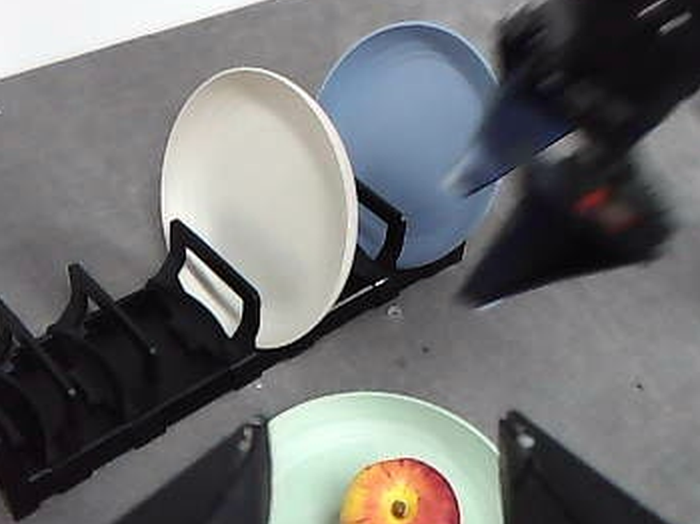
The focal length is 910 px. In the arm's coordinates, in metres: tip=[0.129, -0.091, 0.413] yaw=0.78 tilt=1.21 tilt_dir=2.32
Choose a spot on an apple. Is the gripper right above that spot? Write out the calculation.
Apple: at (401, 521)
Going straight down, the gripper lands: below the image
Error right in the image: about 0.037 m
Error up in the image: about 0.210 m
Image right, in the arm's axes = (cos(yaw), sin(yaw)) = (cos(0.78), sin(0.78)) = (0.711, 0.703)
Image up, in the arm's axes = (-sin(yaw), cos(yaw)) = (-0.703, 0.711)
Move = error right * image right + error up * image up = 0.037 * (0.711, 0.703) + 0.210 * (-0.703, 0.711) = (-0.121, 0.175) m
Goal = tip + move = (0.129, -0.091) + (-0.121, 0.175) = (0.008, 0.084) m
Distance to move = sqrt((-0.121)^2 + 0.175^2) = 0.213 m
Lined up (within 0.02 m)? 0.213 >= 0.02, so no
